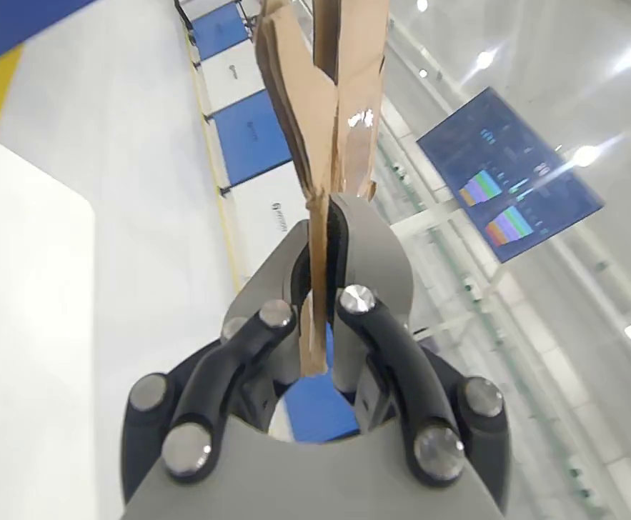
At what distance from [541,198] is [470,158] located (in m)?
0.788

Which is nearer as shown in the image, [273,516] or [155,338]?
[273,516]

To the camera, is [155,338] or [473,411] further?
[155,338]

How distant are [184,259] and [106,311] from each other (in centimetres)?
113.9

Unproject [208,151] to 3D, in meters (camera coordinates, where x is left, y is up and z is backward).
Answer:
(1.486, 1.553, -4.760)

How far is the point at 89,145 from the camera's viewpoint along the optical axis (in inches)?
83.97

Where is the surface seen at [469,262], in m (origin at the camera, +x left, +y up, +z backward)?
(-2.047, -0.026, -4.504)

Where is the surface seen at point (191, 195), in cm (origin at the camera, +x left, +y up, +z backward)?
(128.9, 68.9, -358.9)

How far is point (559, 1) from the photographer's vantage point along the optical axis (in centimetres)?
305.1

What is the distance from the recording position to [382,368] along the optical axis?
0.077 metres

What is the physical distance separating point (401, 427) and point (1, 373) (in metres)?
0.740

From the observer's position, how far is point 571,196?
3188 millimetres

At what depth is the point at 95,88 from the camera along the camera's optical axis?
2.420 metres

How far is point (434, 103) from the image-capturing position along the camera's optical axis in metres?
4.695

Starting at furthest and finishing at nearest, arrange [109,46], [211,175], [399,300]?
[211,175] → [109,46] → [399,300]

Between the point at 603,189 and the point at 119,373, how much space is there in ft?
14.583

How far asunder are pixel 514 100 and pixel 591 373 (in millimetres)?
3217

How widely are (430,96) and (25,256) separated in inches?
206.29

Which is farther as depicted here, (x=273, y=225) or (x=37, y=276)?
(x=273, y=225)

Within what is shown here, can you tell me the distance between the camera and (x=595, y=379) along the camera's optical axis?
3840 mm

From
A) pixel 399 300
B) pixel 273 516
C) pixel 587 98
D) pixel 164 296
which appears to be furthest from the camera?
pixel 587 98

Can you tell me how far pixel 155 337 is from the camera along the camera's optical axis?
84.12 inches

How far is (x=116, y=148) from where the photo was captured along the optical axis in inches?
96.07
